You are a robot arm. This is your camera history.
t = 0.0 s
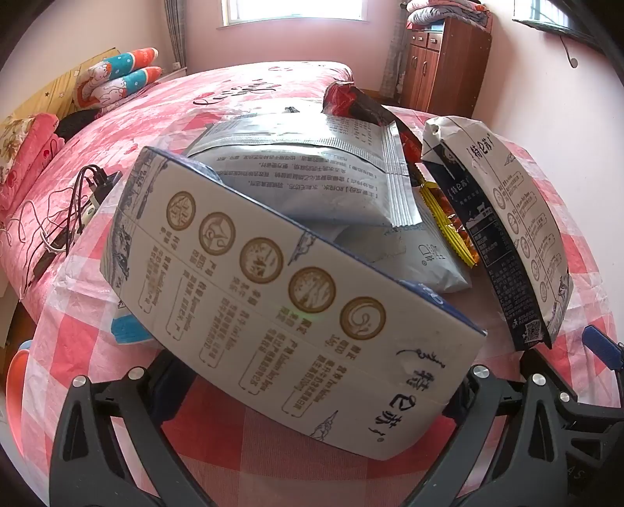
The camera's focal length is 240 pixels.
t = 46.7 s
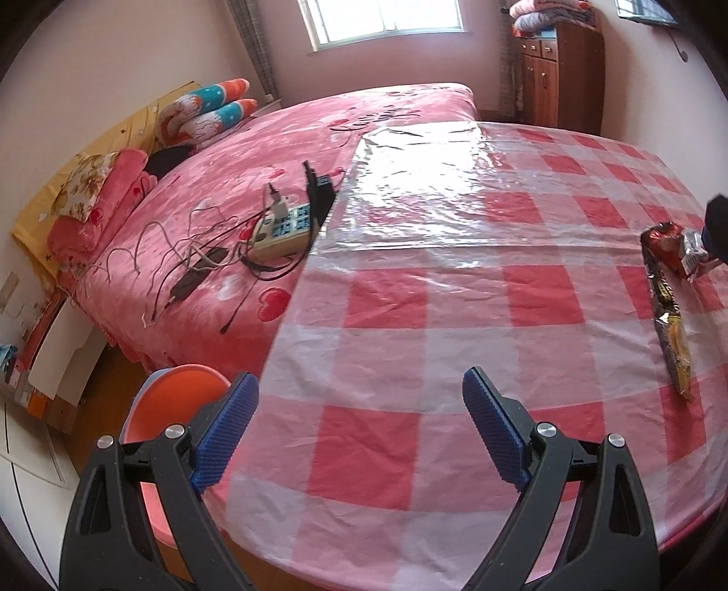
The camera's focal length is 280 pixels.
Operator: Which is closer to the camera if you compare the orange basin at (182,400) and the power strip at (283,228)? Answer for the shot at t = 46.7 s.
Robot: orange basin
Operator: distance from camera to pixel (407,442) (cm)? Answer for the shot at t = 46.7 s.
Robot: 13.3
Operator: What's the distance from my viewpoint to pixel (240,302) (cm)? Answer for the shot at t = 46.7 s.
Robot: 36.9
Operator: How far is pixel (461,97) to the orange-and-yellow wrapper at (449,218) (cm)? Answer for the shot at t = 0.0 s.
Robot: 151.0
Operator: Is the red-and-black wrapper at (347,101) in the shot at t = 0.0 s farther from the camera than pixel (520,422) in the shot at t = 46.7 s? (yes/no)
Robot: yes
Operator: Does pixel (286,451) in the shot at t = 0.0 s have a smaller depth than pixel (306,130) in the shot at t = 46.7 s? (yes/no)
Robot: yes
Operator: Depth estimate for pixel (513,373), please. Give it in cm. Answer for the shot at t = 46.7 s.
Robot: 14.1
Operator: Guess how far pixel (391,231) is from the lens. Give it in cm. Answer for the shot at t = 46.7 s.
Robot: 24.6
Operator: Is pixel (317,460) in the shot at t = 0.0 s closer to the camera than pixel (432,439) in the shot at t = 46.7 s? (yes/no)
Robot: yes
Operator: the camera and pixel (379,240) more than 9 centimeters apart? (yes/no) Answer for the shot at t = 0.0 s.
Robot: yes
